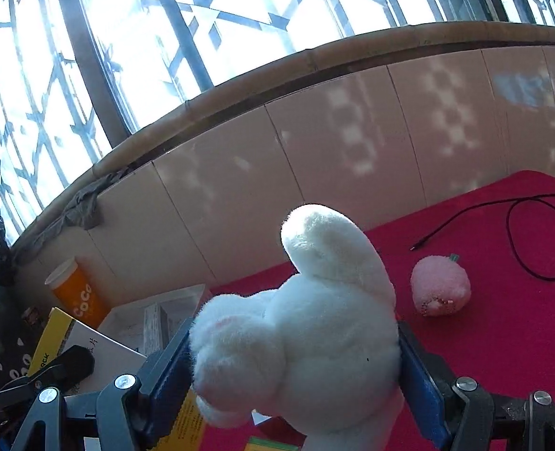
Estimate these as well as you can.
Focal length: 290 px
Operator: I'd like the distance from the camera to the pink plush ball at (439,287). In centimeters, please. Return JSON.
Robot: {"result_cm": 24.2}
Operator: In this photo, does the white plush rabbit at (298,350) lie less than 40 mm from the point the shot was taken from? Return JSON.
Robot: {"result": false}
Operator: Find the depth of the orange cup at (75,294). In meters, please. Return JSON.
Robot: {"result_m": 0.461}
